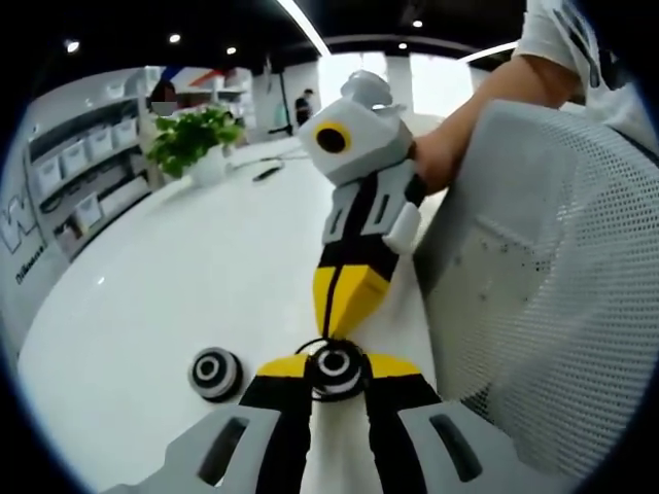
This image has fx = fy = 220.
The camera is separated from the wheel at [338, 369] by 11.5 cm.
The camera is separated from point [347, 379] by 11.2 cm.
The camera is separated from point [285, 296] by 20.0 cm.
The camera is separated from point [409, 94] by 363.6 cm.
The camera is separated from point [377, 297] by 13.0 cm.
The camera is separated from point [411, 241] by 13.3 cm.
